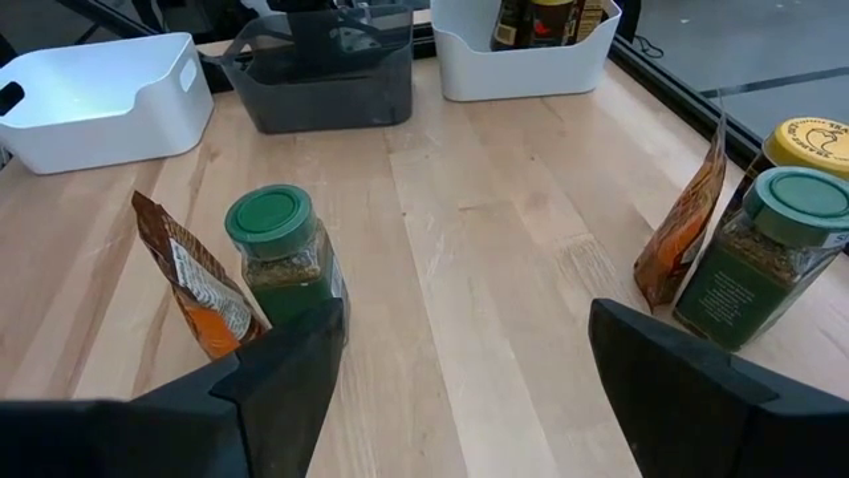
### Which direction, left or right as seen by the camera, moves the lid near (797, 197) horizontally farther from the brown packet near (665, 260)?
Right

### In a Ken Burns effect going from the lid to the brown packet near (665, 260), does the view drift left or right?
Left

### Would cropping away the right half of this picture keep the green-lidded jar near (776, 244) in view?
No

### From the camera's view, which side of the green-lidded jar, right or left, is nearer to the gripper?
Left

